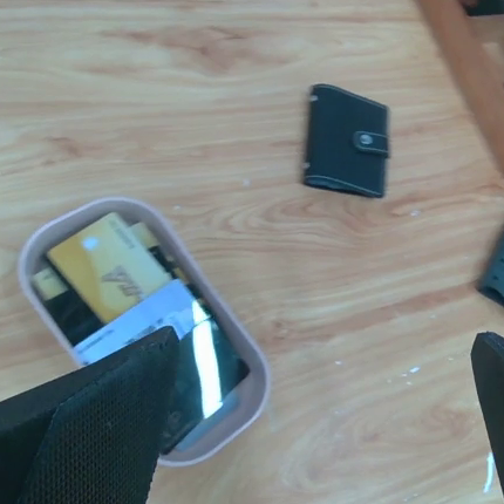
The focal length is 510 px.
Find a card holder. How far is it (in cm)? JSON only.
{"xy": [347, 154], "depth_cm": 46.8}
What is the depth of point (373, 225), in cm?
47.4
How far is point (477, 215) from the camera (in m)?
0.519
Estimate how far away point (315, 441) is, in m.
0.393
